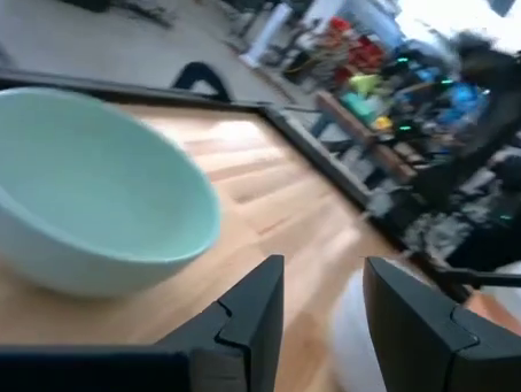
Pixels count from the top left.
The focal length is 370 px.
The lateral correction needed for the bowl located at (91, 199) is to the left.
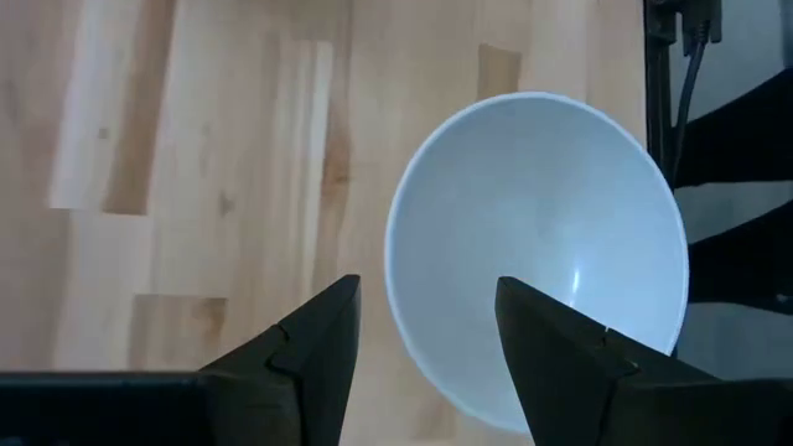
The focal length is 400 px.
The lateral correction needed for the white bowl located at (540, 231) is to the right.
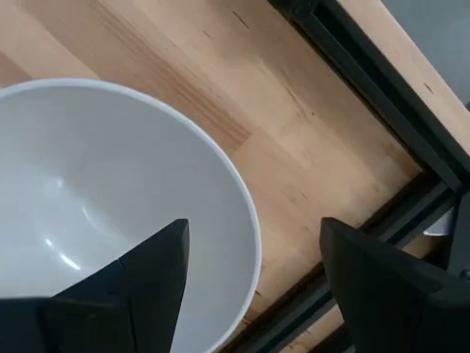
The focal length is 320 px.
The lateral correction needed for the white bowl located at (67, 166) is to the left.
